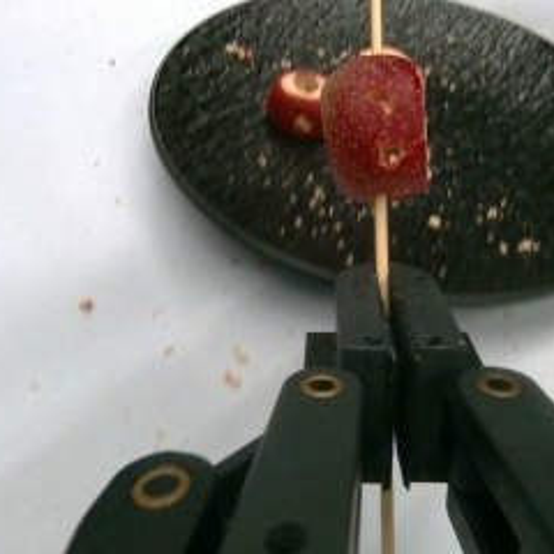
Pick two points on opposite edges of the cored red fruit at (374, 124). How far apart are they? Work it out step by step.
Physical size ~ 2.4 cm
Edges: (370, 55), (379, 193)
Size in the image = sqrt((379 - 370)**2 + (193 - 55)**2) = 138 px
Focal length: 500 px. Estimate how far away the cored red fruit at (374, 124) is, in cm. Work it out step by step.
Distance = focal length * physical size / size in the image = 500 * 2.4 / 138 = 8.7 cm
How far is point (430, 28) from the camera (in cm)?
26.8
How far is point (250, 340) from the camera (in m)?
0.161
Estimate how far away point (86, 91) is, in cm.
23.0
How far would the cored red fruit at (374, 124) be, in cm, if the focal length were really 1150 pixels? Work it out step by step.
Distance = focal length * physical size / size in the image = 1150 * 2.4 / 138 = 20.0 cm
